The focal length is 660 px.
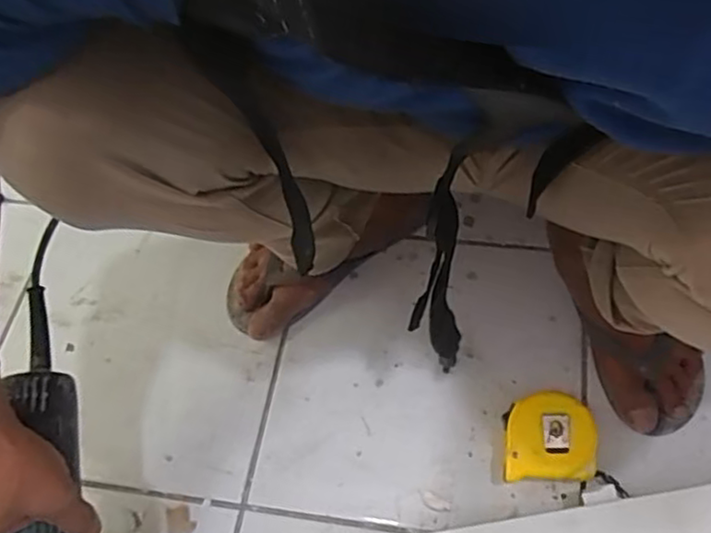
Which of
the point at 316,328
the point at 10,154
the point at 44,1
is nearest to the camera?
the point at 44,1

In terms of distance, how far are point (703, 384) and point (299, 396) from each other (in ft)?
1.234

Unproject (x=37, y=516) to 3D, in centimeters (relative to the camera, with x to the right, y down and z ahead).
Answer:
(-21.4, 16.9, 45.8)

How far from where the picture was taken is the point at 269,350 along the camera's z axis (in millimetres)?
666

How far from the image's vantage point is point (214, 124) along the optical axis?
0.356 metres

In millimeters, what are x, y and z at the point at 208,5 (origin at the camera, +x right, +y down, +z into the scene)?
(-60, -108, 277)

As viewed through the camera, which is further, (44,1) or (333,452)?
(333,452)

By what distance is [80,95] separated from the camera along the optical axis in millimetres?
314

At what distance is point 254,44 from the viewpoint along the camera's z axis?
30.4 cm

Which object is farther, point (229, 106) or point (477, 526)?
point (477, 526)

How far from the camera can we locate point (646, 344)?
582 millimetres

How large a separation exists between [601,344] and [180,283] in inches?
17.15

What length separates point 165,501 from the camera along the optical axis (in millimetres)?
604

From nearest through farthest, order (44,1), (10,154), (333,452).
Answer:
(44,1) → (10,154) → (333,452)

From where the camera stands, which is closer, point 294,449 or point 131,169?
point 131,169

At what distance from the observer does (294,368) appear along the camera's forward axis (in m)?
0.657

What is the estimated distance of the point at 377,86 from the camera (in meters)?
0.323

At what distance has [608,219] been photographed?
1.265 feet

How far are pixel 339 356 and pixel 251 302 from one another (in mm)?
105

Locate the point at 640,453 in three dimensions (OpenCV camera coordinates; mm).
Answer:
(256, 168, 582)

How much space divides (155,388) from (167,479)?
0.093 m

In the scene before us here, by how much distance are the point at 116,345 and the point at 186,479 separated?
0.543ft

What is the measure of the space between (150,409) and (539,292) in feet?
1.317
